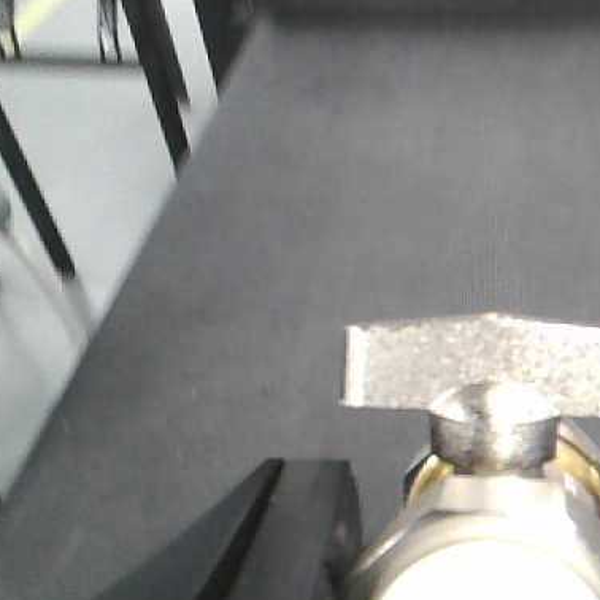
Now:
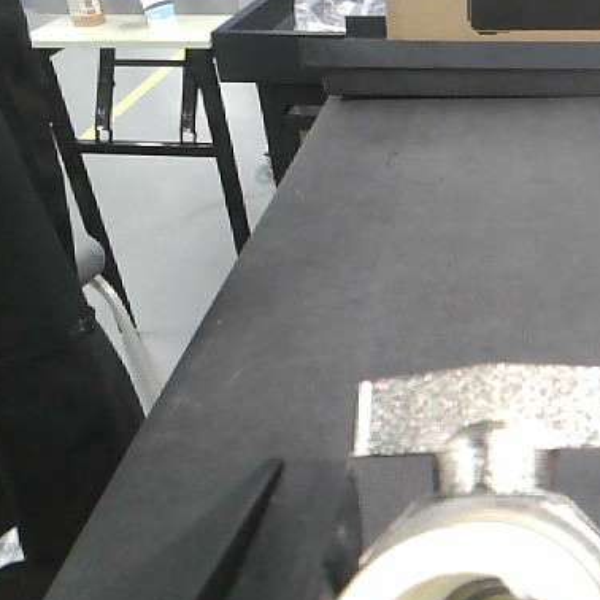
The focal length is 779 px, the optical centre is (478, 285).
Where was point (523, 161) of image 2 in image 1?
[512, 125]
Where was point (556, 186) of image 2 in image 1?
[557, 168]
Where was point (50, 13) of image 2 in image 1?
out of view
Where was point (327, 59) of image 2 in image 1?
out of view
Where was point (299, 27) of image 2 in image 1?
out of view
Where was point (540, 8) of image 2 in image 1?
out of view
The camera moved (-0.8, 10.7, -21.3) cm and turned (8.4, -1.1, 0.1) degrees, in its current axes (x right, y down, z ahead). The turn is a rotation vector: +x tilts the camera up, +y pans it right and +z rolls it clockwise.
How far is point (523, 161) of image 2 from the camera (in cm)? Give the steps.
Match in image 1: (512, 125)
Lens distortion: small
Without the rotation = (512, 125) rotated by (-8.4, 1.1, -0.1) degrees = (526, 241)
Disparity in y = 241 - 161 = 80 px
Pixels from centre = 241 - 285 = -44 px
Depth = (focal length × move down - pixels from centre × move ahead) / disparity = (779 × 10.7 - (-44) × (-21.3)) / 80 = (8335.3 - 937.2) / 80 = 7398.1 / 80 = 92.5 cm
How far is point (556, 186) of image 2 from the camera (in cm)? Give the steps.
Match in image 1: (557, 168)
Lens distortion: small
Without the rotation = (557, 168) rotated by (-8.4, 1.1, -0.1) degrees = (571, 283)
Disparity in y = 283 - 186 = 97 px
Pixels from centre = 283 - 285 = -2 px
Depth = (focal length × move down - pixels from centre × move ahead) / disparity = (779 × 10.7 - (-2) × (-21.3)) / 97 = (8335.3 - 42.6) / 97 = 8292.7 / 97 = 85.5 cm
